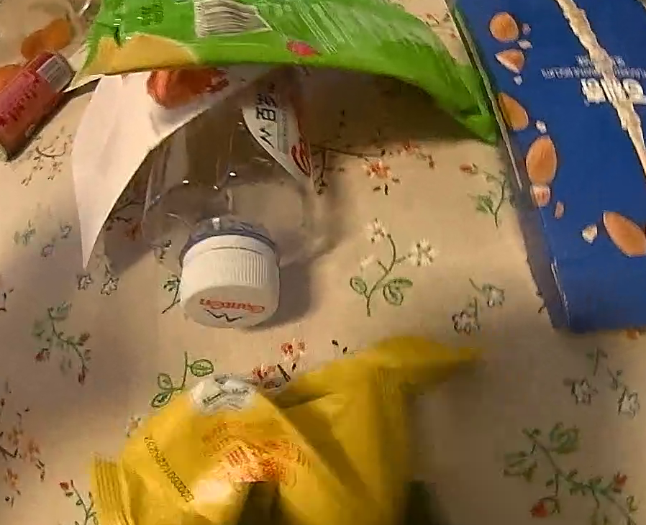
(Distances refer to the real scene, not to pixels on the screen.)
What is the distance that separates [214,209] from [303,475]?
0.08m

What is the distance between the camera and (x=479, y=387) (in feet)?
0.43

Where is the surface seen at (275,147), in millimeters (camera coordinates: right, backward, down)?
(-15, -140, -38)

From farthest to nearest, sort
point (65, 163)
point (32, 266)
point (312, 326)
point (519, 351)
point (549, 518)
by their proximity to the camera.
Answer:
point (65, 163), point (32, 266), point (312, 326), point (519, 351), point (549, 518)

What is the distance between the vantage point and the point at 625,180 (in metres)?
0.12

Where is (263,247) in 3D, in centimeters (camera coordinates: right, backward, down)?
(-1.8, -13.6, -0.5)

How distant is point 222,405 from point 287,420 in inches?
0.73

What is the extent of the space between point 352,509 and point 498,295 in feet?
0.31

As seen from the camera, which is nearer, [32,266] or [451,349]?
[451,349]

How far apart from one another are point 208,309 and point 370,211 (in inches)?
3.13

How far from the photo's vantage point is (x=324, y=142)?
8.17 inches

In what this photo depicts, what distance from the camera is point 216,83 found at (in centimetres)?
14.9

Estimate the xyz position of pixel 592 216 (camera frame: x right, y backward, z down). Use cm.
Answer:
(8.6, -12.6, -2.0)

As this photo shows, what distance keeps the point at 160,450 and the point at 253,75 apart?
0.417 feet

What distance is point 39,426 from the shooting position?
0.518ft

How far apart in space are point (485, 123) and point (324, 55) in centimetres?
8.1

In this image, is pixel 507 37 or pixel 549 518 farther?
pixel 507 37

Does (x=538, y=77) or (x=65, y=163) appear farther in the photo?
(x=65, y=163)

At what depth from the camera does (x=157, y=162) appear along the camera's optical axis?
0.466ft

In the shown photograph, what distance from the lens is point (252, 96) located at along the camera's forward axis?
0.15 metres

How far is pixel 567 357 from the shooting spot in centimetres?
13.2

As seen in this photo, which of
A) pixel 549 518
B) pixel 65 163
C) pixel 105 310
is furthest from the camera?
pixel 65 163

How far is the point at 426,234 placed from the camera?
16.8cm
